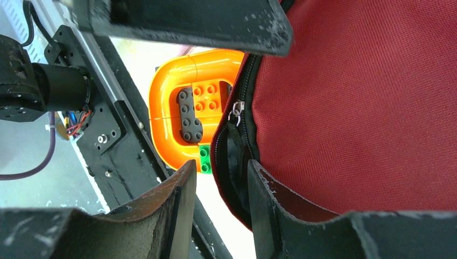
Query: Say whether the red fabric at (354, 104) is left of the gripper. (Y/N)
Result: N
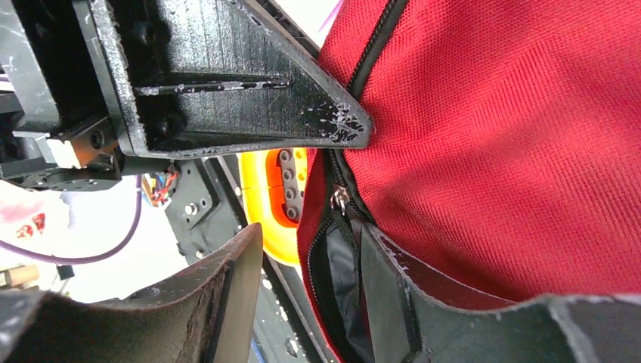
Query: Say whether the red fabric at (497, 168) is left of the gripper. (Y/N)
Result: N
